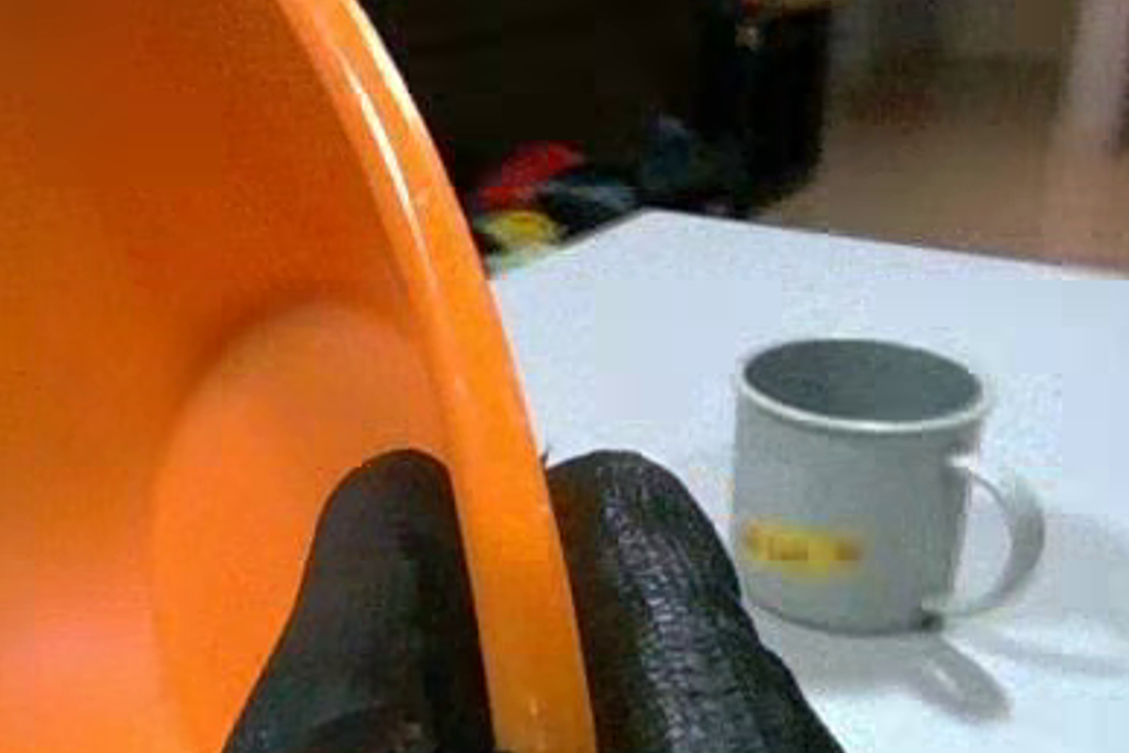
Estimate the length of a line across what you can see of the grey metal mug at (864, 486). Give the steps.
Real size ≈ 9.8 cm
Opposite edges: (733, 480), (1030, 495)
Size in pixels = sqrt((1030 - 733)^2 + (495 - 480)^2) = 297 px
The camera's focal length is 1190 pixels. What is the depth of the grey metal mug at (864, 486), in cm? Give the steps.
Distance = focal length * real size / size in pixels = 1190 * 9.8 / 297 = 39.3 cm
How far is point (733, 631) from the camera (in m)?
0.07
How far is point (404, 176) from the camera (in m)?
0.07
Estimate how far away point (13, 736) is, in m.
0.18
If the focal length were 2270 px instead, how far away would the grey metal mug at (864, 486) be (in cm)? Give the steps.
Distance = focal length * real size / size in pixels = 2270 * 9.8 / 297 = 74.9 cm
